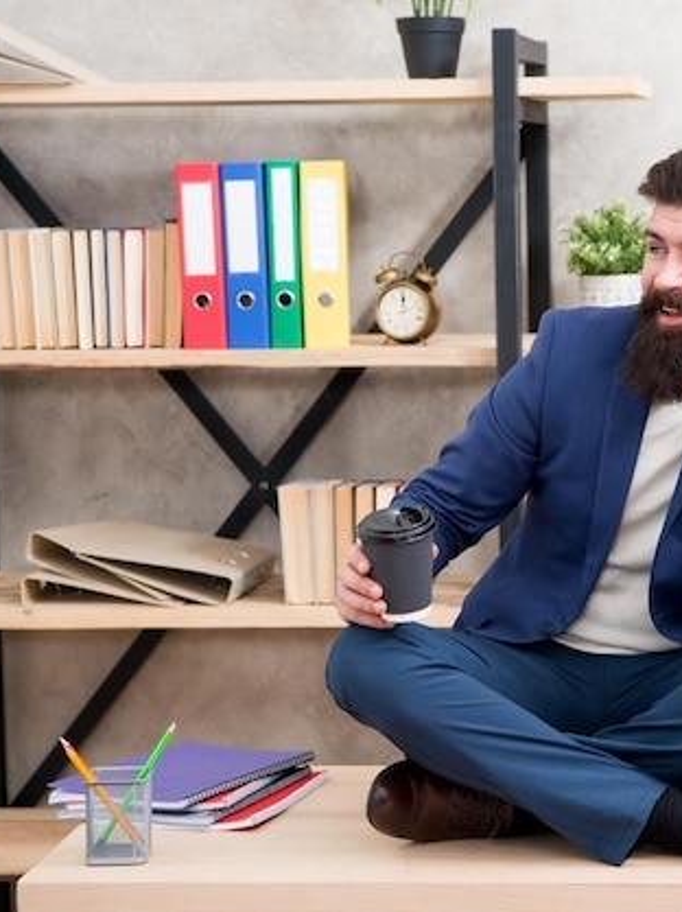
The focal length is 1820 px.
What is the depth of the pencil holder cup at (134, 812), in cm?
223.6
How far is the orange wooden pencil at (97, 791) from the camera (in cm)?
222.7
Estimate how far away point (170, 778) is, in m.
2.480
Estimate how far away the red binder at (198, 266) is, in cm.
303.7
